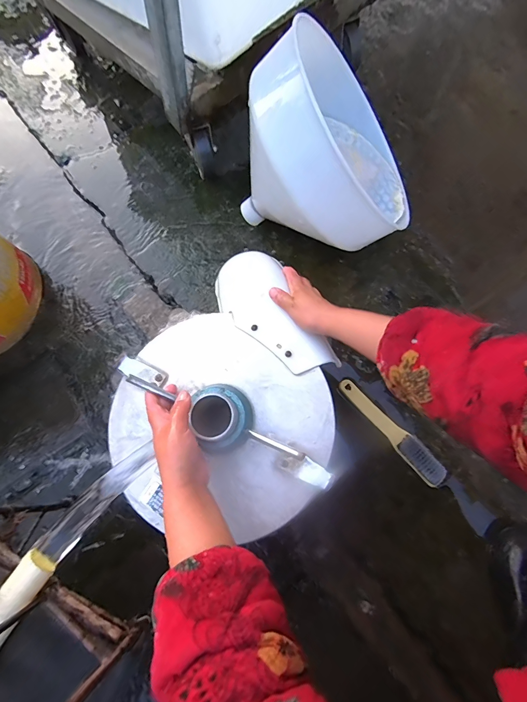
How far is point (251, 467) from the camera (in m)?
0.441
